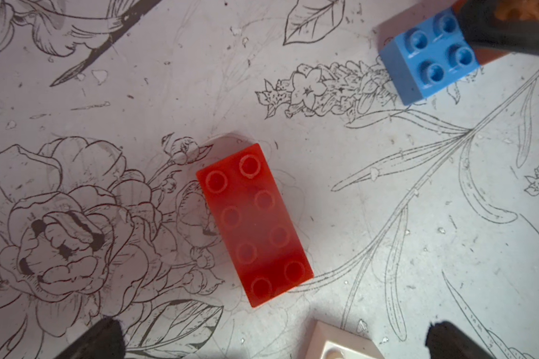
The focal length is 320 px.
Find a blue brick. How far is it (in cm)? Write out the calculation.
Location: (429, 55)
Endpoints: (412, 28), (444, 87)
Apparent size = sqrt((444 - 412)**2 + (87 - 28)**2) = 67 px
True size ~ 3.0 cm
Distance = focal length * true size / apparent size = 320 * 3.0 / 67 = 14.3 cm
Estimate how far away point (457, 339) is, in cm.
8.3
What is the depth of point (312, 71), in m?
0.17
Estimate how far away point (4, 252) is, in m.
0.15
